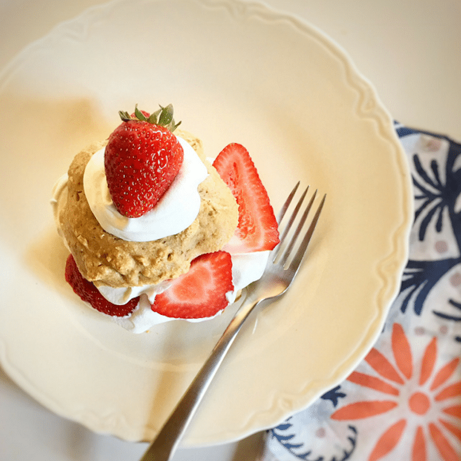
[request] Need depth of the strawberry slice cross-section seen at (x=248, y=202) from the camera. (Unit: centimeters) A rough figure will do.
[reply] 33
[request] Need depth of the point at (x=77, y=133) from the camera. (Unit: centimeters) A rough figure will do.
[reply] 36
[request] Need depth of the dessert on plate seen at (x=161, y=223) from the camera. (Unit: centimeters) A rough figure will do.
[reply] 28
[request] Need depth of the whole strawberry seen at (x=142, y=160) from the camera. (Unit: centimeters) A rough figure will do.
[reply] 26
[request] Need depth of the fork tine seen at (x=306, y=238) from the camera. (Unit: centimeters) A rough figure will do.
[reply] 33
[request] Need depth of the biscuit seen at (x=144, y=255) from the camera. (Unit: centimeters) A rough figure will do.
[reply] 29
